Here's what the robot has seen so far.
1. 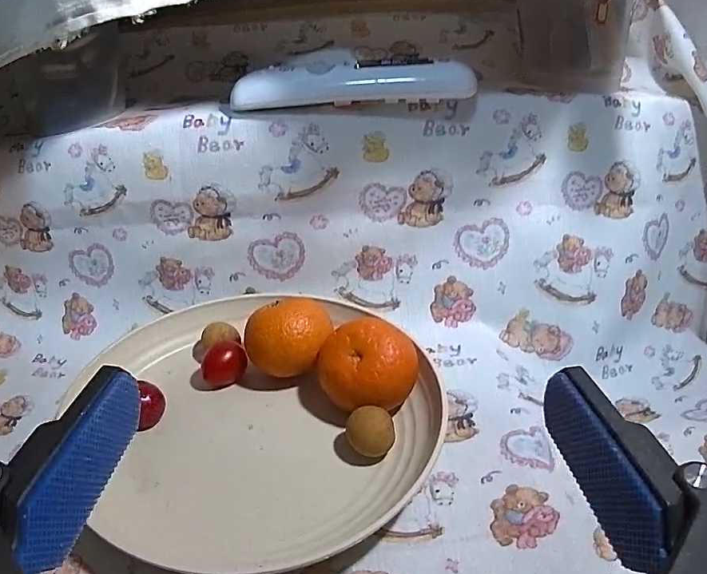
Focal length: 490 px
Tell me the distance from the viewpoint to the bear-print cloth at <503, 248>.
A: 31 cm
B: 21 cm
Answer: A
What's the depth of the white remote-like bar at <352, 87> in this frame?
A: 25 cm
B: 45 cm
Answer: A
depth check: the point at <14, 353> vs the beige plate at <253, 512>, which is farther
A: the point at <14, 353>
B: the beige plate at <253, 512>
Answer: A
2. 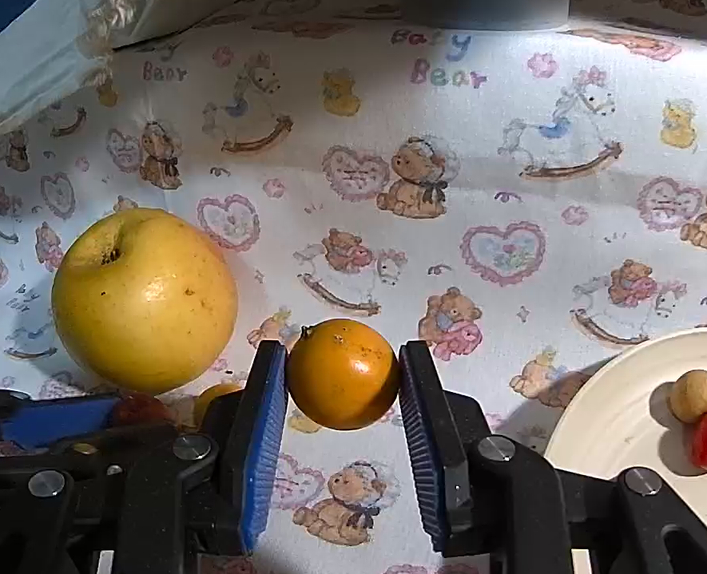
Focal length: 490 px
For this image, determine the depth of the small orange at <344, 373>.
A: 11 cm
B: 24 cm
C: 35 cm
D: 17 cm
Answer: A
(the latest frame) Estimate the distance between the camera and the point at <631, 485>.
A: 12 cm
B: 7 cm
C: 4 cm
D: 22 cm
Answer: B
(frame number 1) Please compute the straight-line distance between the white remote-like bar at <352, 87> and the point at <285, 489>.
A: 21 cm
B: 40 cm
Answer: A
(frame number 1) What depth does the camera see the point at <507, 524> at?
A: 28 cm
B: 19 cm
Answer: B
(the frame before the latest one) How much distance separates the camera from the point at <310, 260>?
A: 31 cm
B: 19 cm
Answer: A
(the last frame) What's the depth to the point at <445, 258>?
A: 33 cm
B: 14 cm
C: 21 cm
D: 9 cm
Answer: C
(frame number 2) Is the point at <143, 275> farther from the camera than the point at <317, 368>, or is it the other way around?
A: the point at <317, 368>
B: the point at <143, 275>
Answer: B
